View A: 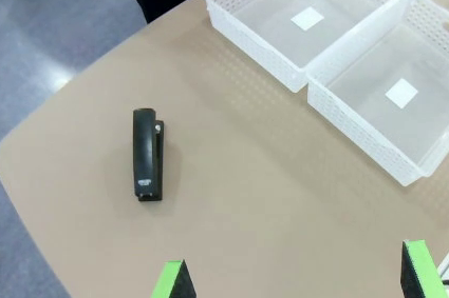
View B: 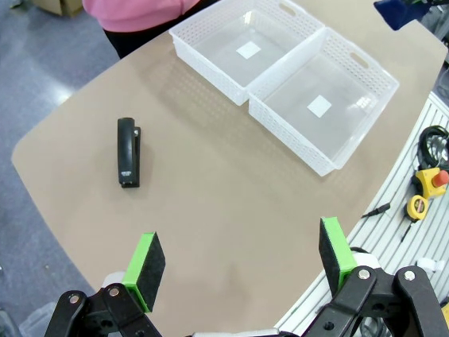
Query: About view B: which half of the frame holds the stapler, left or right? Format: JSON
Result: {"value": "left"}
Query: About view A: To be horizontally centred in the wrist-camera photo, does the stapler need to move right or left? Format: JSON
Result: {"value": "right"}
